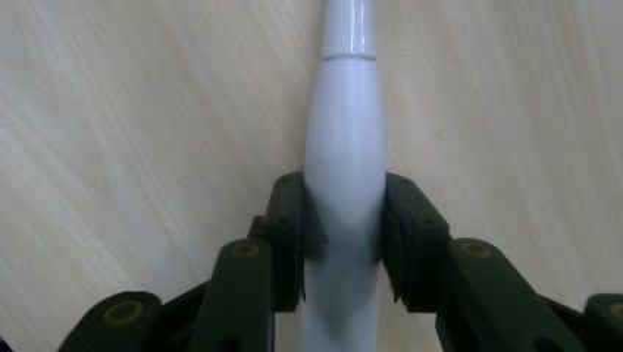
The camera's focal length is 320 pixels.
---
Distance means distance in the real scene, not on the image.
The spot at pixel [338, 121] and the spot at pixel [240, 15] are 2 in apart.
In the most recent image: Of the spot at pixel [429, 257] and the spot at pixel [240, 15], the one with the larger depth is the spot at pixel [240, 15].
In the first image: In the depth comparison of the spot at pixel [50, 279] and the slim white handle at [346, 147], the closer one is the slim white handle at [346, 147].
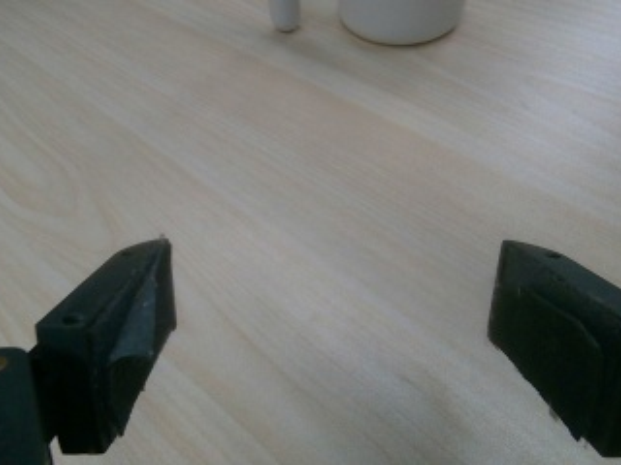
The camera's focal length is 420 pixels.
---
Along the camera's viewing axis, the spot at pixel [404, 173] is 7 in out.
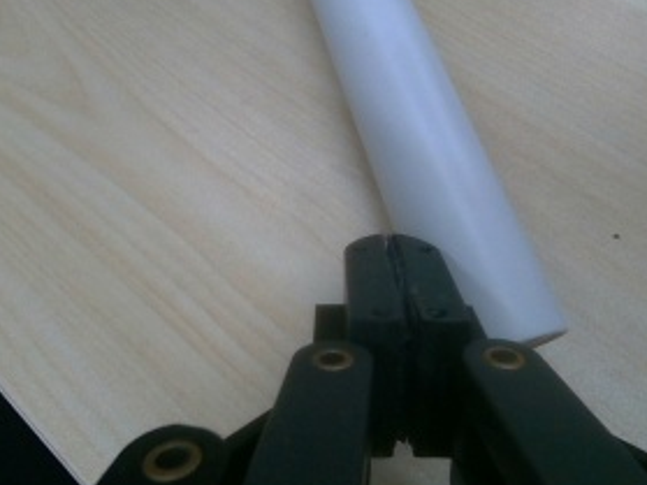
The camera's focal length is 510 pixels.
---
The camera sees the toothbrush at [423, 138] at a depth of 5 in.
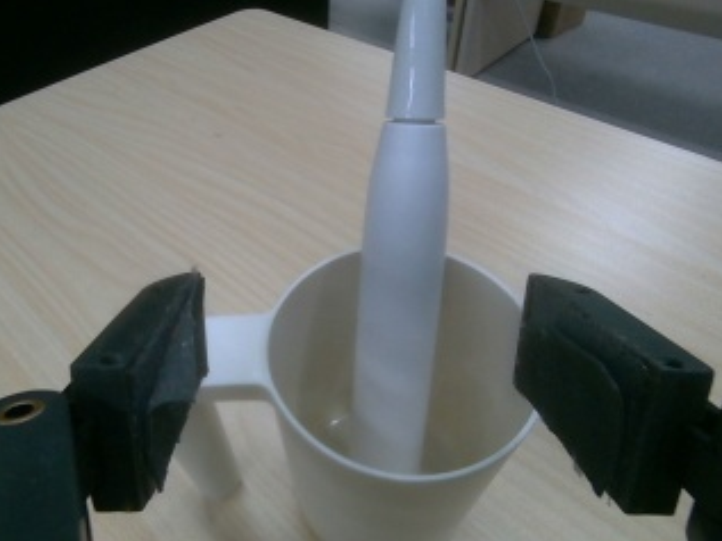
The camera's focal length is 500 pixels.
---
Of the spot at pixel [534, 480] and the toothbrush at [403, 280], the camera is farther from the spot at pixel [534, 480].
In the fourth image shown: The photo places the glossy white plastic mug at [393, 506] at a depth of 5 in.
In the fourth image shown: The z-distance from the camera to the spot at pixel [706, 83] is 73 in.
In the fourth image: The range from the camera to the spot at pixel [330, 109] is 16 in.
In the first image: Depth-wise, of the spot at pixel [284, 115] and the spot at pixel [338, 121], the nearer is the spot at pixel [338, 121].
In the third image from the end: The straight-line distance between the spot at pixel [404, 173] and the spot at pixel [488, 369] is 3 in.
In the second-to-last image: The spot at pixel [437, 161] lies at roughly 5 in from the camera.
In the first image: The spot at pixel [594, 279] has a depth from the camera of 5 in.
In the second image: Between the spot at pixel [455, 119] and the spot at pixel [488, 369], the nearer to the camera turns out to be the spot at pixel [488, 369].
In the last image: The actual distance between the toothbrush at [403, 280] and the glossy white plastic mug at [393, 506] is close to 2 in.
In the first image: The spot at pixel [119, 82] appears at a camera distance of 4 in.
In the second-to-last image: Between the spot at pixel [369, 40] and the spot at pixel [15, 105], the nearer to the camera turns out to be the spot at pixel [369, 40].
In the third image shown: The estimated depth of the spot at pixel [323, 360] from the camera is 3 in.
